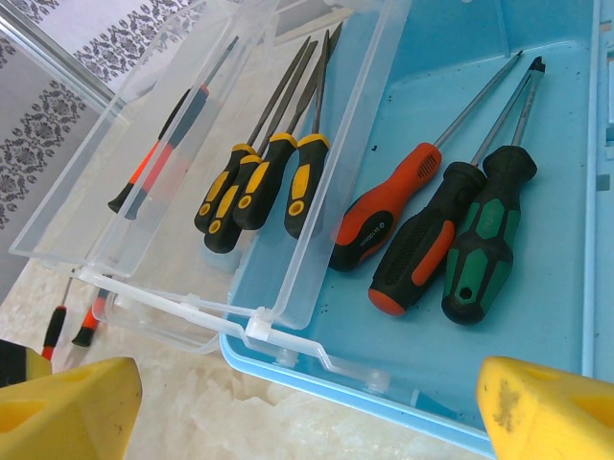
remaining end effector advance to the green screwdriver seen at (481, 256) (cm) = 8.9
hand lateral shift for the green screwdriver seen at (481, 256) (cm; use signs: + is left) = -8.3
